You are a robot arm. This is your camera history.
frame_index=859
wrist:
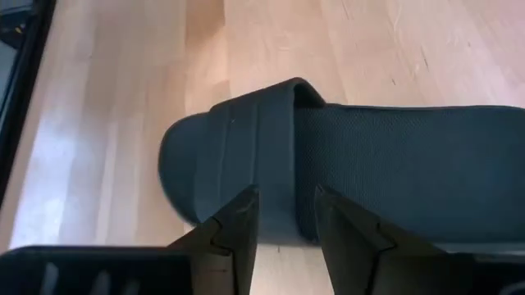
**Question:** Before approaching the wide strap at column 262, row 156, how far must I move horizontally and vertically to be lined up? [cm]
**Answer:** 1.1 to the left and 0.4 up

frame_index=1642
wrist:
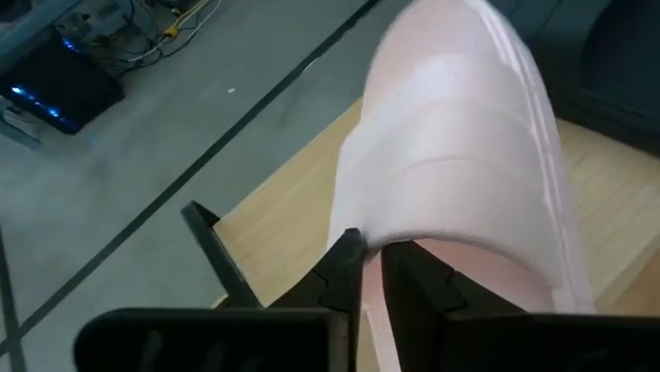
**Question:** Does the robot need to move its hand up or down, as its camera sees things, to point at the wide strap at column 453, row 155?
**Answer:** up

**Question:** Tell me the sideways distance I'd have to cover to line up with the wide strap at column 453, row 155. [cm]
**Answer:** 3.0 to the right

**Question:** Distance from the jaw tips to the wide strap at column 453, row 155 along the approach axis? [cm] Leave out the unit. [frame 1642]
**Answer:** 1.2

